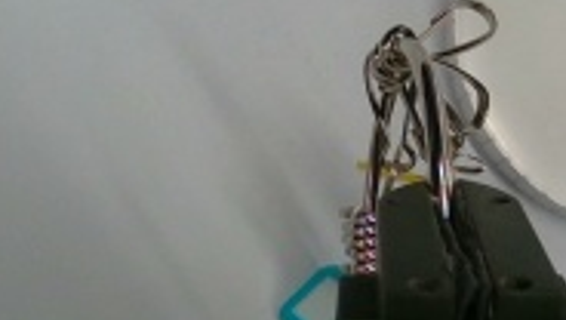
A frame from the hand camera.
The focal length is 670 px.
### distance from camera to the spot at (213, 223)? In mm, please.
270 mm

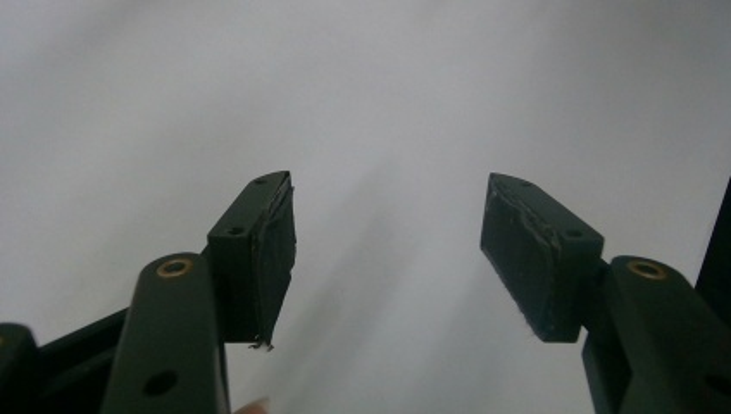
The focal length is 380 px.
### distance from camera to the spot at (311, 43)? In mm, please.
197 mm

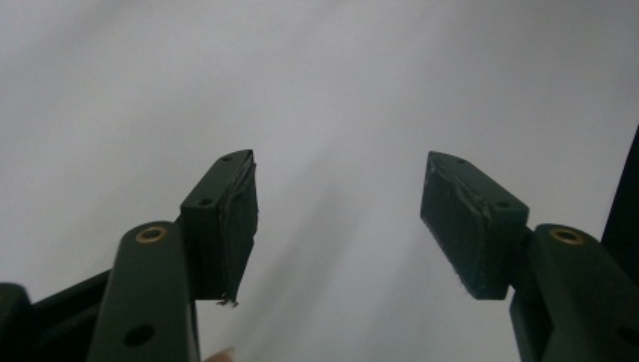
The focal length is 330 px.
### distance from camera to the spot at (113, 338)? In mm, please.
49 mm

